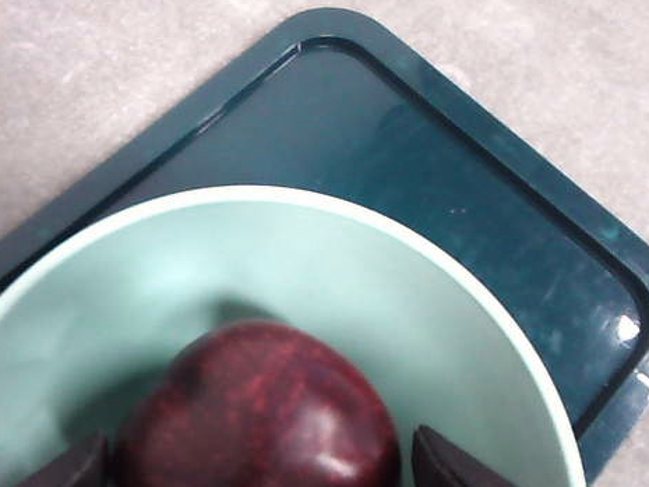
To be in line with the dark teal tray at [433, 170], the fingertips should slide 5 cm to the right.
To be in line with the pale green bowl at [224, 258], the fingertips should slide 1 cm to the left.
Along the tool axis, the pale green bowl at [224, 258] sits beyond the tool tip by 4 cm.
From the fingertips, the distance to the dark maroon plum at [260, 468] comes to 2 cm.
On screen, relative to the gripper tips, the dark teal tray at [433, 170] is higher.
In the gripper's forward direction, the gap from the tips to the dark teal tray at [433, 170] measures 10 cm.
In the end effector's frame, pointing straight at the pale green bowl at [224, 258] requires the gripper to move up.
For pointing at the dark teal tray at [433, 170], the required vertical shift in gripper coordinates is up.
